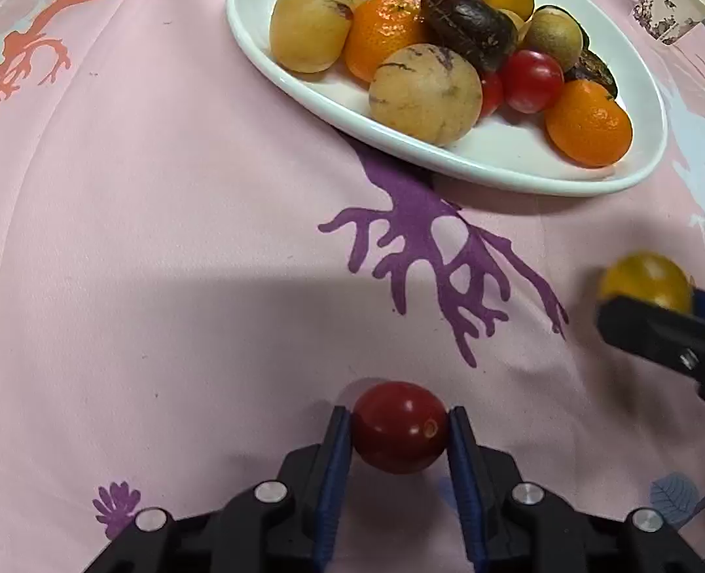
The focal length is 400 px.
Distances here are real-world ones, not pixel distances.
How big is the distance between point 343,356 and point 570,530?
0.094 metres

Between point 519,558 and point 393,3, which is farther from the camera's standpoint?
point 393,3

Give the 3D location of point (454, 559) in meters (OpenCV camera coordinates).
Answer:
(0.035, 0.098, 0.117)

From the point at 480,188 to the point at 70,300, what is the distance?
0.576 feet

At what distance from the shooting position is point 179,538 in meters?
0.067

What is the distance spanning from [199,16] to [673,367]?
0.274 meters

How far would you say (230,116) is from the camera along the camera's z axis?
0.163 m

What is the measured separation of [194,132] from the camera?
15.8 centimetres

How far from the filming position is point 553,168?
16.7 cm

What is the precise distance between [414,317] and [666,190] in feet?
0.636

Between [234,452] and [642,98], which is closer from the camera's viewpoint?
[234,452]

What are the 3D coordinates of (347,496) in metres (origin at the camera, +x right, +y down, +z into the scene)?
(-0.003, 0.070, 0.122)

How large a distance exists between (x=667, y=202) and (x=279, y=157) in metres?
0.223

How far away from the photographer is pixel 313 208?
0.155m

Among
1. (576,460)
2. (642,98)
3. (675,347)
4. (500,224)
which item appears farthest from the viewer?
(642,98)

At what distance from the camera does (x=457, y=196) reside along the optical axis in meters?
0.163

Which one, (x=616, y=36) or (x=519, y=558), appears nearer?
(x=519, y=558)

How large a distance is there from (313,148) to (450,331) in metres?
0.091

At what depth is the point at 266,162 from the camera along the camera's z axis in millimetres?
158

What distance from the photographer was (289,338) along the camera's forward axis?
0.137 m

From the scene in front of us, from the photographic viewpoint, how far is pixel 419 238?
0.153 meters

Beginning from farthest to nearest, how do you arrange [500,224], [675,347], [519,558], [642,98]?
[642,98] → [500,224] → [675,347] → [519,558]

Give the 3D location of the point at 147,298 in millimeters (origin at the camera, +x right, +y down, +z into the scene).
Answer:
(-75, 3, 134)
